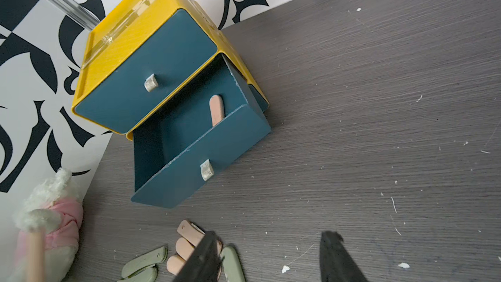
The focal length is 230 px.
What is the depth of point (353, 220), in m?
0.286
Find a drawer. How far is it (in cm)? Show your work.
Location: (171, 56)
Endpoints: (99, 123), (200, 28)
Span in the image = sqrt((200 - 99)^2 + (123 - 28)^2) = 139 px
Real span ≈ 18.0 cm
Distance from the camera = focal length * real span / span in the image = 230 * 18.0 / 139 = 29.8 cm
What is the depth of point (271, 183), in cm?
36.5
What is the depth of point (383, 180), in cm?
29.1
